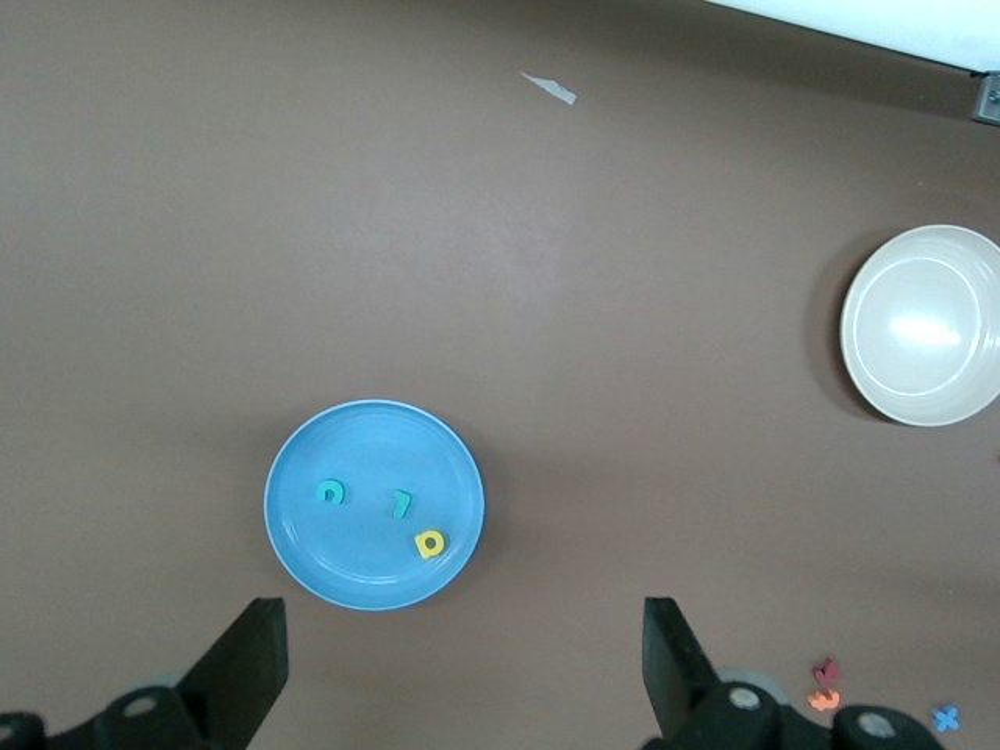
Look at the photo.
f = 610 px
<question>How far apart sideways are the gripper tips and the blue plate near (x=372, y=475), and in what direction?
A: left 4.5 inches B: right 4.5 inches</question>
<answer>A: left 4.5 inches</answer>
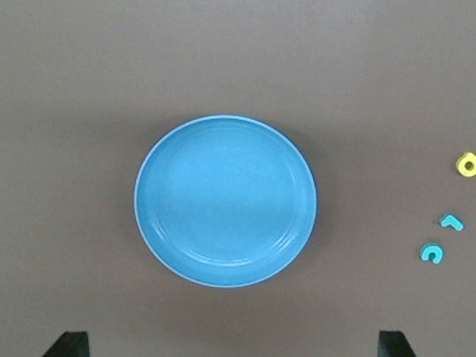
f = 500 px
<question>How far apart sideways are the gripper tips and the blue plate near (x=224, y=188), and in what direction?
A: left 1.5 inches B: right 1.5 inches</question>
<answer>A: left 1.5 inches</answer>
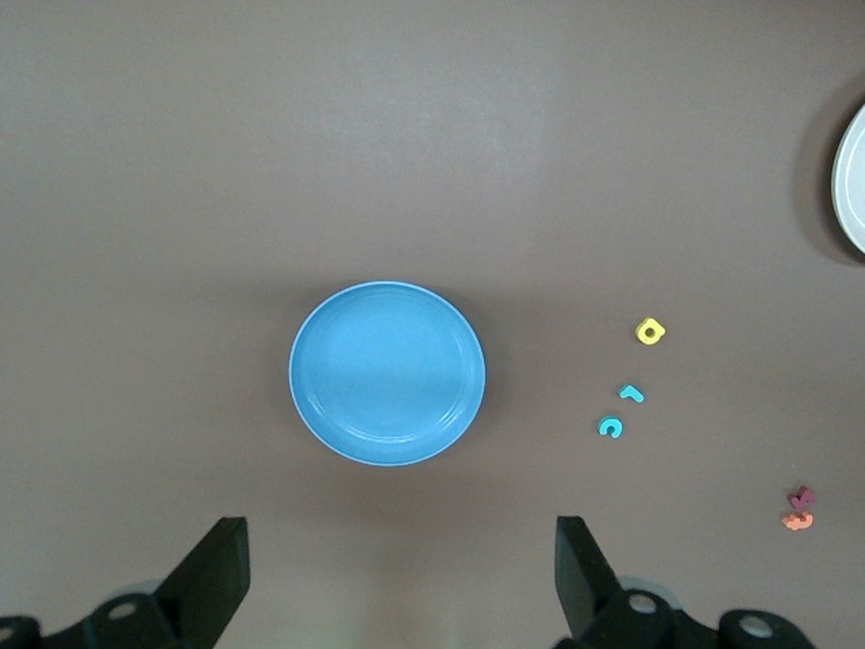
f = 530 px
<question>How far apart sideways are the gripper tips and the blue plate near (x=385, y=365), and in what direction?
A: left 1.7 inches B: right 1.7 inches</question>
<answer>A: left 1.7 inches</answer>
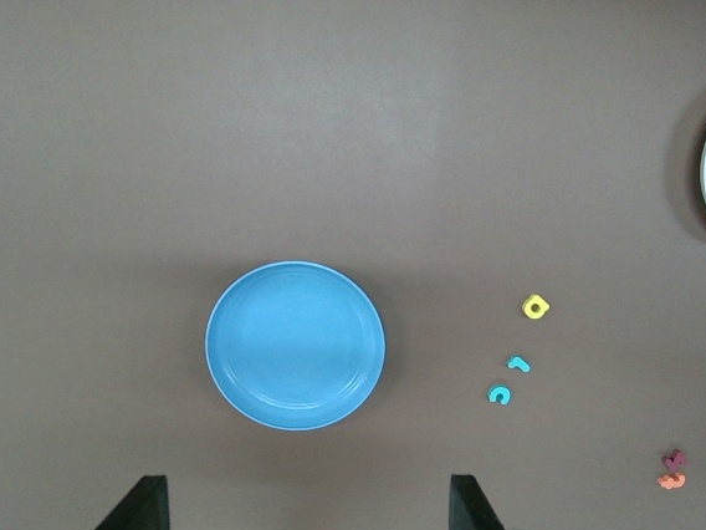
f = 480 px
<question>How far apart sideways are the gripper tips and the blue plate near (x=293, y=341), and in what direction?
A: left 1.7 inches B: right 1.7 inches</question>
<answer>A: left 1.7 inches</answer>
